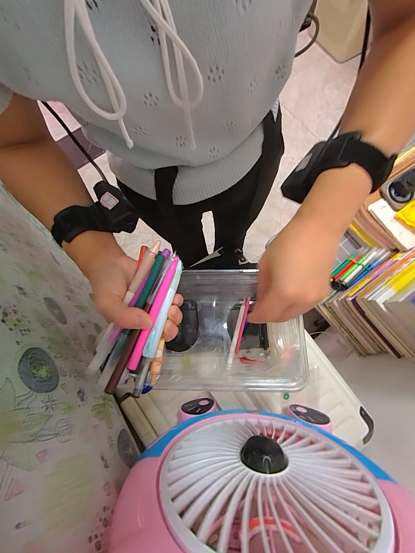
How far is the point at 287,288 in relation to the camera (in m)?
0.206

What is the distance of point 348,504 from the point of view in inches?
7.07

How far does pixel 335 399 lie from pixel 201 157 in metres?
0.392

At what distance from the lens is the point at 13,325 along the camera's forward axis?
0.210 m

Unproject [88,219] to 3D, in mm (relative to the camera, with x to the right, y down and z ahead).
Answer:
(-140, -67, 272)

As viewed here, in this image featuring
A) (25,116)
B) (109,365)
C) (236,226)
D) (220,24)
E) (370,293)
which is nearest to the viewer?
(220,24)

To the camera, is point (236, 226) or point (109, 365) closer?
point (109, 365)

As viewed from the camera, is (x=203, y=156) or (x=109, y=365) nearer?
(x=109, y=365)

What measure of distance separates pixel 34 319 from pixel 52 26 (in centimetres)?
24.2

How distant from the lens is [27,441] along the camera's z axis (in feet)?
0.566

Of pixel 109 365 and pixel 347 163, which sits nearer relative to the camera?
pixel 347 163

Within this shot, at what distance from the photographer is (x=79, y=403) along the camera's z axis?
24.2cm

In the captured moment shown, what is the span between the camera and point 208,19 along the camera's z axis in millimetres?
151

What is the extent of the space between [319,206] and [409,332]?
1.307 ft

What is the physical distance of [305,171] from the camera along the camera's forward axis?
0.851 ft

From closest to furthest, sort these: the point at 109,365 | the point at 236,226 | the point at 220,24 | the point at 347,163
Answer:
the point at 220,24 → the point at 347,163 → the point at 109,365 → the point at 236,226

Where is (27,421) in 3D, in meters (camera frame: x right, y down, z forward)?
(-0.140, 0.113, 0.180)

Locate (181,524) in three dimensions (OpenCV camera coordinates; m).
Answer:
(-0.018, 0.170, 0.159)

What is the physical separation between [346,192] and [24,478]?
33.4 cm

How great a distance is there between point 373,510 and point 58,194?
424 mm

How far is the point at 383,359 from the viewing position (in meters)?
0.579

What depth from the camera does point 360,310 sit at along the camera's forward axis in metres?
0.550

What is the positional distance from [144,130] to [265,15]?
0.128 meters
